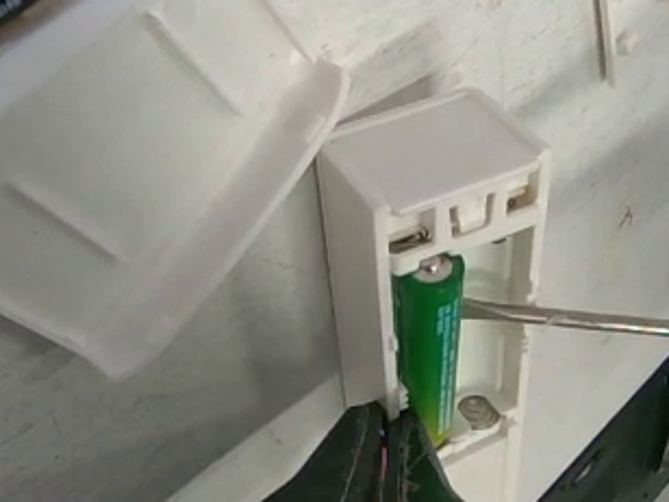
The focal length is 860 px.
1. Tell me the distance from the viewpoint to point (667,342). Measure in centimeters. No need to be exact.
32 centimeters
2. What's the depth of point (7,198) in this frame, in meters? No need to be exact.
0.10 meters
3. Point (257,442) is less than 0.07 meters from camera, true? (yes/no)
No
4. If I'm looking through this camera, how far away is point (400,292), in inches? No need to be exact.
5 inches
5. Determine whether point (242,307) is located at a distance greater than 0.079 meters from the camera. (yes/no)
Yes
